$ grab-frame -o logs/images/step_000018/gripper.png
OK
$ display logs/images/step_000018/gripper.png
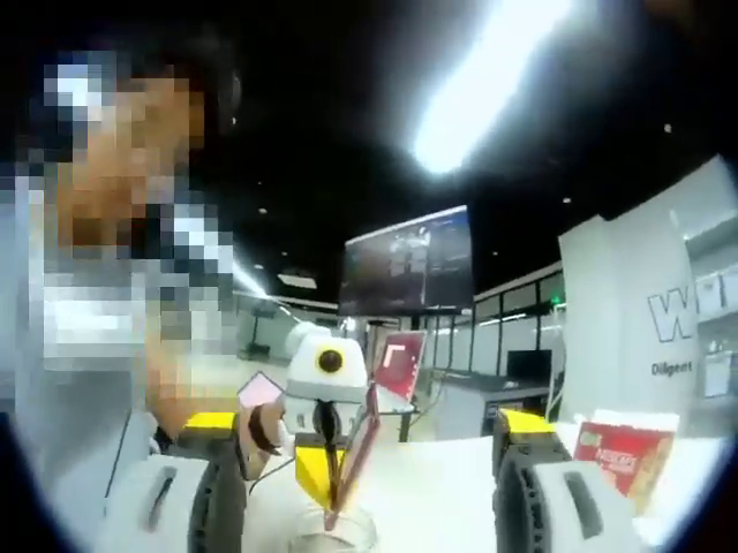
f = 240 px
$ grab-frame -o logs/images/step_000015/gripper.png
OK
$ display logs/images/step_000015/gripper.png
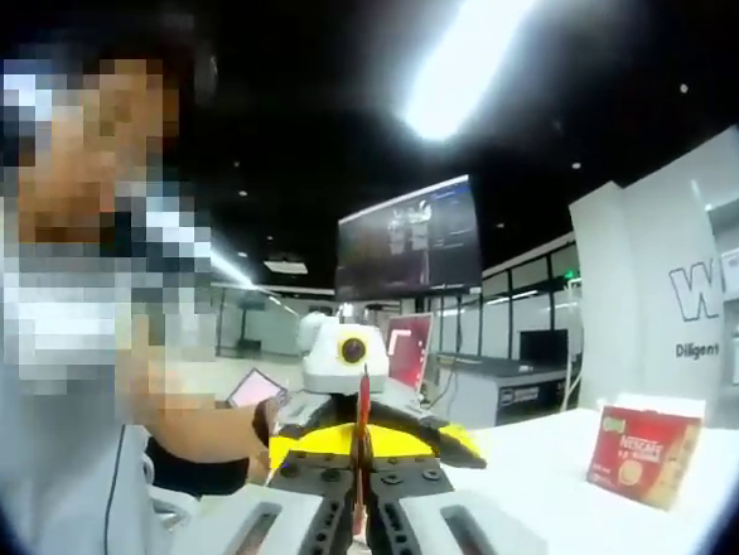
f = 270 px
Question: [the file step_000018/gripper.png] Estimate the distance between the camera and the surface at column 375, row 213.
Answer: 2.70 metres

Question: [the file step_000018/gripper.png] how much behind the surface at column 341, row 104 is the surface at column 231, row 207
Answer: 1.35 metres

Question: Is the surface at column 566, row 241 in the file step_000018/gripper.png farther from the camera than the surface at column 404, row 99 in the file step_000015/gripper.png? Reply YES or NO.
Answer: YES

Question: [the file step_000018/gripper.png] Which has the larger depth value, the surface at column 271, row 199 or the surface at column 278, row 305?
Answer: the surface at column 278, row 305

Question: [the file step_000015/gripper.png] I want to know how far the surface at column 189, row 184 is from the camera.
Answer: 2.49 metres

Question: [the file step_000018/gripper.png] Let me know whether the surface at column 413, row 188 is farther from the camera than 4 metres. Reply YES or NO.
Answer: NO

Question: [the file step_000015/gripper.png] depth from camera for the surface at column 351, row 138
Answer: 2.05 metres

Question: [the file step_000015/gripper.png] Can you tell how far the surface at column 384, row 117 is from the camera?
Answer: 1.81 metres

